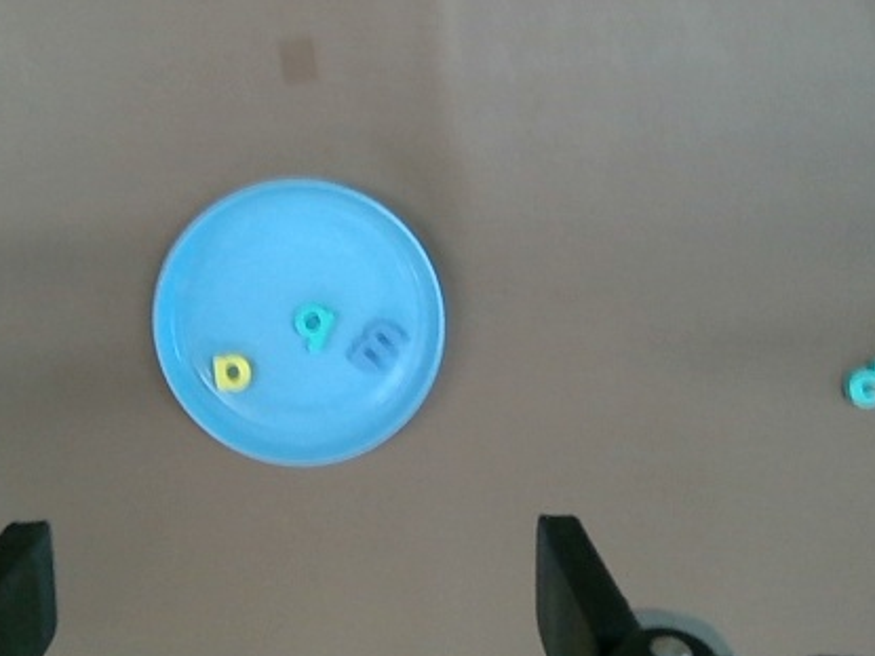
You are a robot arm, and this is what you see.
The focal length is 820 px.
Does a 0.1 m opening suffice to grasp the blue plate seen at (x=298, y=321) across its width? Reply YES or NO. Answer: NO
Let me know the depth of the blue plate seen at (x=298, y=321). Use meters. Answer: 0.571 m
